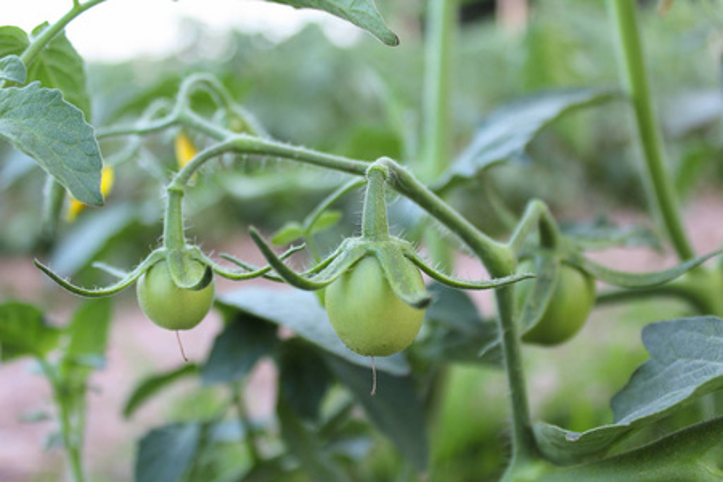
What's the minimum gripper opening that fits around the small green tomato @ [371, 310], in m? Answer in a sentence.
The estimated width of the small green tomato @ [371, 310] is 0.018 m.
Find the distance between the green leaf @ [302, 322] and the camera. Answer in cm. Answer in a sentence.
Seen from the camera, the green leaf @ [302, 322] lies at a depth of 25.6 cm.
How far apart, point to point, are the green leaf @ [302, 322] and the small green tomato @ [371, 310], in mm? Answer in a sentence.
Taking depth into account, the green leaf @ [302, 322] and the small green tomato @ [371, 310] are 61 mm apart.
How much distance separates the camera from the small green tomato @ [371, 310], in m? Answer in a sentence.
From where the picture was taken, the small green tomato @ [371, 310] is about 0.197 m away.
